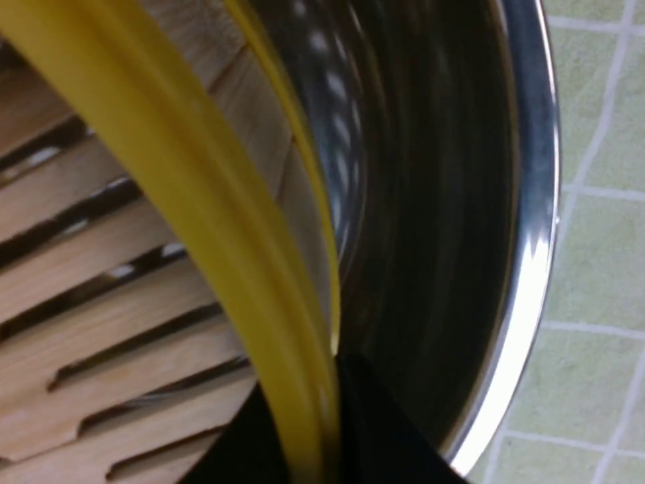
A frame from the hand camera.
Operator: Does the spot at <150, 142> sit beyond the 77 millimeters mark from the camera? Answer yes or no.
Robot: no
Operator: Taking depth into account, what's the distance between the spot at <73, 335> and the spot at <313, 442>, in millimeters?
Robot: 43 millimeters
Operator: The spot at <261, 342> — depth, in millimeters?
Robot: 73 millimeters
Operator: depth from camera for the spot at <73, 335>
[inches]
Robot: 3.8 inches
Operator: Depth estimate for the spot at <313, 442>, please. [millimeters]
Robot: 82 millimeters
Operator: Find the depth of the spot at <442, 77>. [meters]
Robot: 0.148 meters
